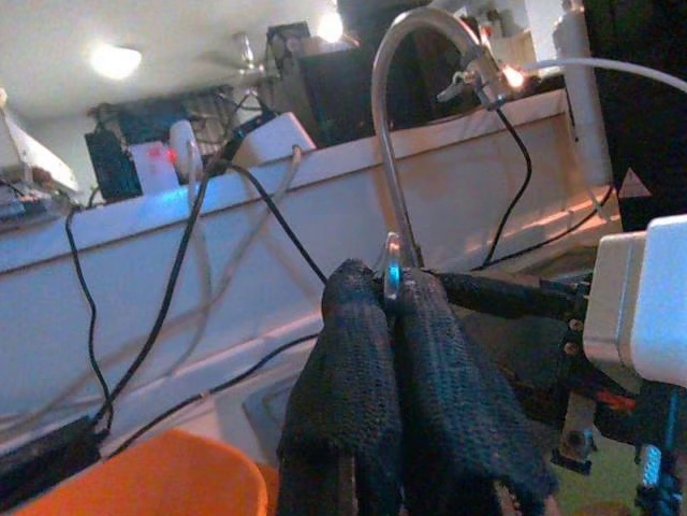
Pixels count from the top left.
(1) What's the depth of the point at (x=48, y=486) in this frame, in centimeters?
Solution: roughly 39 centimeters
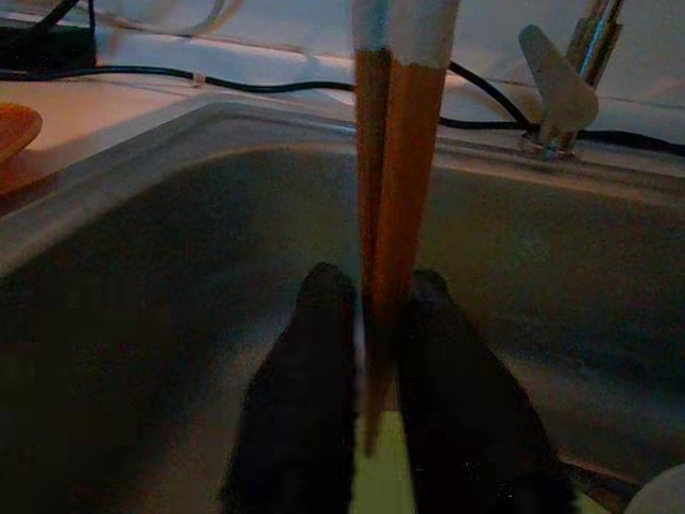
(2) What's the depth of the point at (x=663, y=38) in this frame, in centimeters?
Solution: roughly 30 centimeters
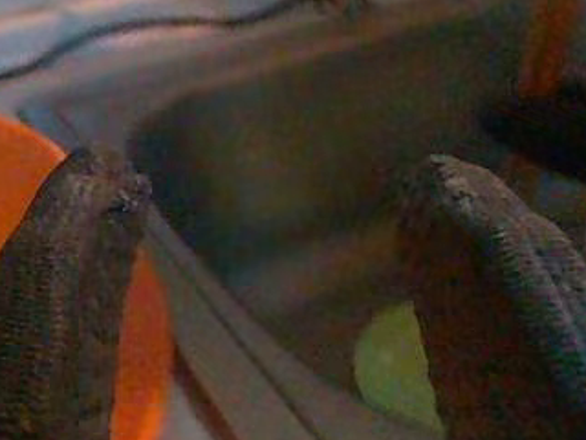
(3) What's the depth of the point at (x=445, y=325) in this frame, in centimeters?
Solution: roughly 9 centimeters
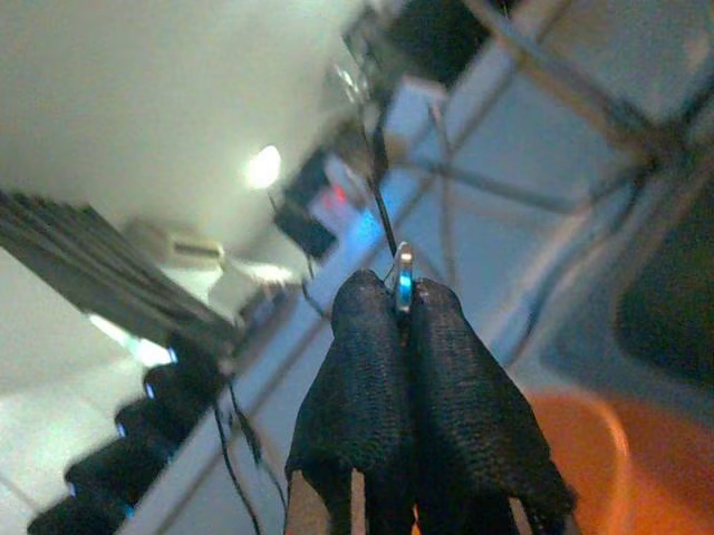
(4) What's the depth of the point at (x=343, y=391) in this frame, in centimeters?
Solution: roughly 6 centimeters
